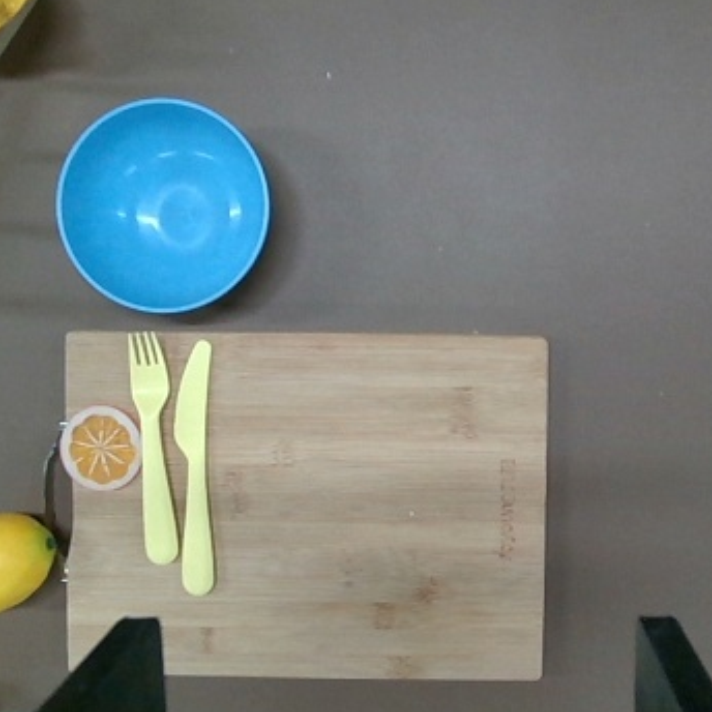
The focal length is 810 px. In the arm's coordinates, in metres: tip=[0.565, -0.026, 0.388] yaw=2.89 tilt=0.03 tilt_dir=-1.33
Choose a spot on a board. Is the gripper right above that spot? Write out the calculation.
Board: pixel (305, 503)
Going straight down, the gripper lands at: (445, 389)
Gap right in the picture ≈ -0.098 m
Gap up in the picture ≈ -0.077 m
Picture right, in the arm's axes = (cos(yaw), sin(yaw)) = (cos(2.89), sin(2.89)) = (-0.969, 0.249)
Picture up, in the arm's axes = (-sin(yaw), cos(yaw)) = (-0.249, -0.969)
Move = gap right × picture right + gap up × picture up = -0.098 × (-0.969, 0.249) + (-0.077) × (-0.249, -0.969) = (0.114, 0.050) m
Goal = tip + move = (0.565, -0.026) + (0.114, 0.050) = (0.679, 0.024) m
Distance to move = √(0.114² + 0.050²) = 0.124 m
Lined up (within 0.02 m)? 0.124 ≥ 0.02, so no
